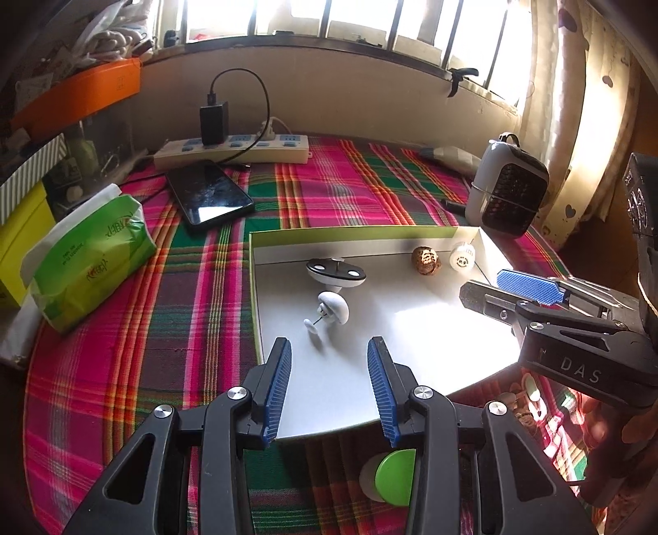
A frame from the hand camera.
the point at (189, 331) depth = 16.1 centimeters
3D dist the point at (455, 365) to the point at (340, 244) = 13.8 centimeters
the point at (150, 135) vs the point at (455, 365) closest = the point at (455, 365)
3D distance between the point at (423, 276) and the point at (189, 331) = 20.6 centimeters
